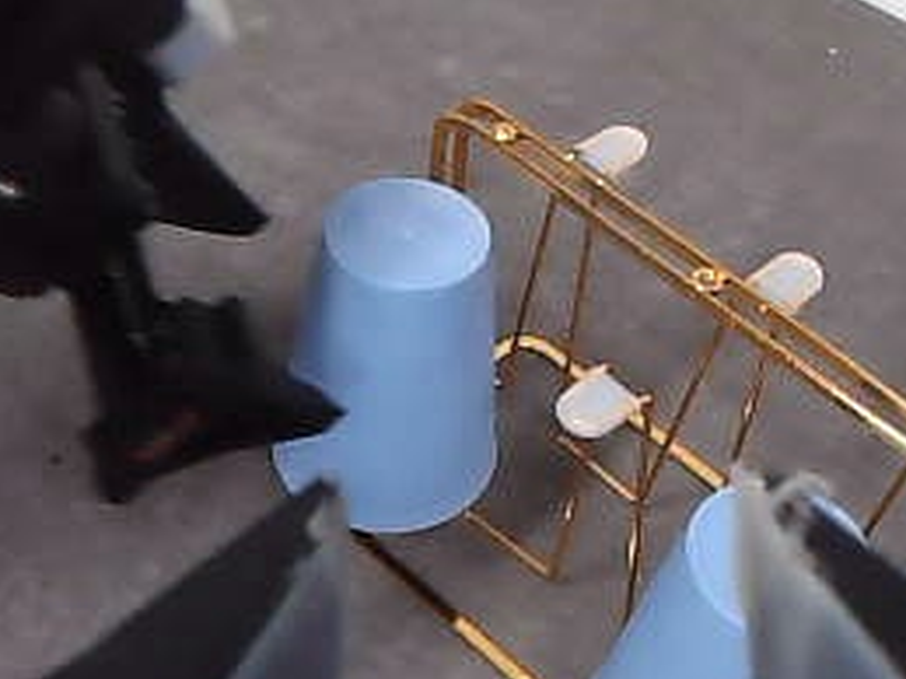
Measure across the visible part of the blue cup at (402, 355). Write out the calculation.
Physical size ≈ 6.6 cm
Opposite edges: (295, 355), (491, 355)
Size in the image = 491 − 295 = 196 px
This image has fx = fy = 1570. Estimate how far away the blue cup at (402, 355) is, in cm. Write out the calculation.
Depth = focal length × physical size ÷ size in the image = 1570 × 6.6 ÷ 196 = 52.9 cm
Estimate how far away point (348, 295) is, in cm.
50.1
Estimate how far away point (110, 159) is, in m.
0.411
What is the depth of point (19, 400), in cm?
62.1
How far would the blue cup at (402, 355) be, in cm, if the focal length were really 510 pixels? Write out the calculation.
Depth = focal length × physical size ÷ size in the image = 510 × 6.6 ÷ 196 = 17.2 cm
